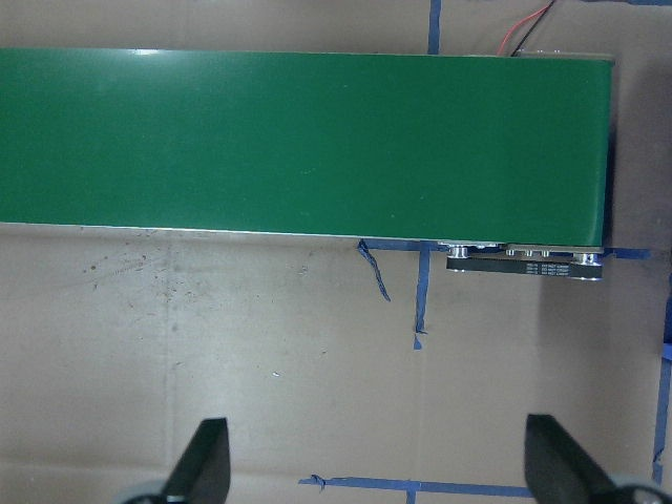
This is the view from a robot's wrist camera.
Input: Work out how far point 576,336 is from the camera's viewpoint. Round it. Tell me briefly.
Output: Approximately 19 inches.
Input: Work out how far point 182,413 is from the camera's viewpoint. Round it. Tell me briefly.
Output: Approximately 20 inches.
Input: Work out how far point 212,353 is from the camera's viewpoint. Round it. Tell me briefly.
Output: Approximately 19 inches.
Input: Work out how far point 162,172 is from the camera's viewpoint. Round it. Tell me briefly.
Output: Approximately 16 inches.
